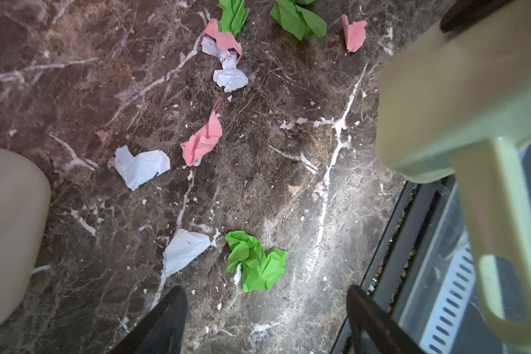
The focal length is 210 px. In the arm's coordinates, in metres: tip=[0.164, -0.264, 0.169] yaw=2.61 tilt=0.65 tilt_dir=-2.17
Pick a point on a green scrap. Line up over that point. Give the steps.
Green scrap: at (263, 267)
Where the gripper would land: (255, 252)
Error right in the image ≈ 0.009 m
Error up in the image ≈ -0.016 m
Image right, in the arm's axes = (cos(yaw), sin(yaw)) = (cos(2.61), sin(2.61)) = (-0.862, 0.507)
Image up, in the arm's axes = (-sin(yaw), cos(yaw)) = (-0.507, -0.862)
Move = error right × image right + error up × image up = 0.009 × (-0.862, 0.507) + (-0.016) × (-0.507, -0.862) = (0.000, 0.018) m
Goal = tip + move = (0.164, -0.264) + (0.000, 0.018) = (0.164, -0.246) m
Length of the move = √(0.000² + 0.018²) = 0.018 m
Lined up to begin with (within 0.02 m)? 0.018 < 0.02, so yes
